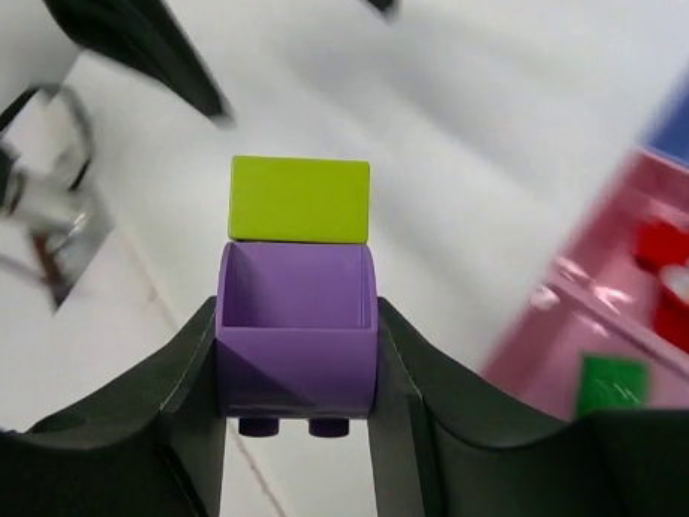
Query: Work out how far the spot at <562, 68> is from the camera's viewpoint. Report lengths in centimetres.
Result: 40.1 centimeters
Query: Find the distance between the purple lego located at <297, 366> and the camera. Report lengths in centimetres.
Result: 11.6 centimeters
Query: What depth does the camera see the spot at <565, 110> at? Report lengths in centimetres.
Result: 39.2 centimeters
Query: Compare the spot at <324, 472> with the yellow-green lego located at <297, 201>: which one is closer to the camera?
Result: The yellow-green lego located at <297, 201>
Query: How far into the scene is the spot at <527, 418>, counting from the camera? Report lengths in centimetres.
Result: 7.9 centimeters
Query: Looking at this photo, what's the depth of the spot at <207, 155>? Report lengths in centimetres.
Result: 59.8 centimeters
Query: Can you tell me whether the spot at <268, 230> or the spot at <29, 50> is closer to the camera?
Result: The spot at <268, 230>
